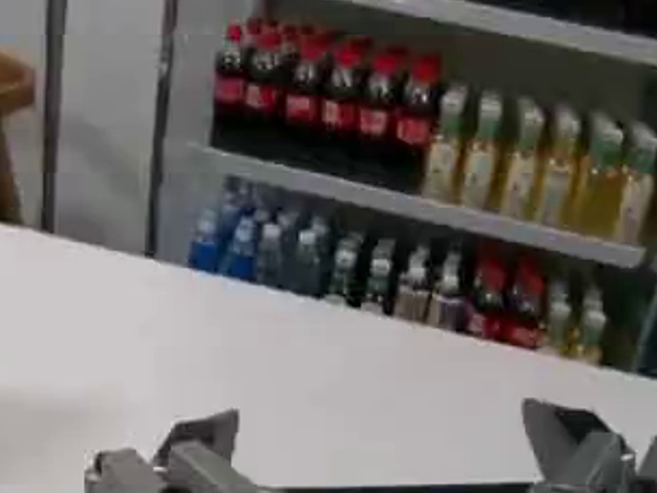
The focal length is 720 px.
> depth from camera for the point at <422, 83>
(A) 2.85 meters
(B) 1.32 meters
(B) 1.32 meters
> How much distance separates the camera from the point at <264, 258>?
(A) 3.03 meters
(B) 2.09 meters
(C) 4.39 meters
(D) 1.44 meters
(D) 1.44 meters
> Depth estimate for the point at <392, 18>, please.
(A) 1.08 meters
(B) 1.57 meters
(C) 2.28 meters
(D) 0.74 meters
(B) 1.57 meters
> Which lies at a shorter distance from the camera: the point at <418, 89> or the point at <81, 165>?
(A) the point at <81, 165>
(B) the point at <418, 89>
(B) the point at <418, 89>
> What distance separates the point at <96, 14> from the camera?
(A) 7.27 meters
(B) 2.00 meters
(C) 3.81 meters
(B) 2.00 meters
